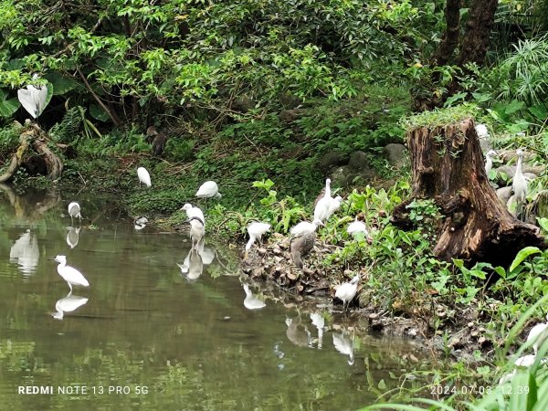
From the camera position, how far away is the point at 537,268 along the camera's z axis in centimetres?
1238

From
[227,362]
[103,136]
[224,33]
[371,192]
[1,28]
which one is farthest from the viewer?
[103,136]

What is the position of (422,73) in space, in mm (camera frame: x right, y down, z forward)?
(1652, -1469, 18828)

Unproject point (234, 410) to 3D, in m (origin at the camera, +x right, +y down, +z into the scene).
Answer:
(-0.22, 1.13, 9.33)

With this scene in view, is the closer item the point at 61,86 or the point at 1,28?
the point at 1,28

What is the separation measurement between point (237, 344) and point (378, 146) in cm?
959

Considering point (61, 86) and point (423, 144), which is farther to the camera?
point (61, 86)

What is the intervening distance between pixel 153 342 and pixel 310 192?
866 cm

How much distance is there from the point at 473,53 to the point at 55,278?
24.4ft

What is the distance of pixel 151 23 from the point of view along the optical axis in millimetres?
23578

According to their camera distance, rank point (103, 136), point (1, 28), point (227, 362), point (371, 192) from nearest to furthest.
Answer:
point (227, 362)
point (371, 192)
point (1, 28)
point (103, 136)

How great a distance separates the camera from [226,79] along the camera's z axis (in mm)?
19406

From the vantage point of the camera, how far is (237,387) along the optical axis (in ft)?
33.1

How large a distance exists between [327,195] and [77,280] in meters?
3.57

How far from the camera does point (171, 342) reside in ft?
38.5

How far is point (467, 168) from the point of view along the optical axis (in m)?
13.0

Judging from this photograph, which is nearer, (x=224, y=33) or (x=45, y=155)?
(x=224, y=33)

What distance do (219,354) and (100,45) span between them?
11.6 metres

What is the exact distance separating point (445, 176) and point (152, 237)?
6557mm

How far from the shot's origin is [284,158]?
22.9 metres

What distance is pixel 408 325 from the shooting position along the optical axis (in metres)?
12.4

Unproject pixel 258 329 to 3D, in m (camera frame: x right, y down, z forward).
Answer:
(-0.12, 0.92, 12.60)

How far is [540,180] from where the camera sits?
14.8 m
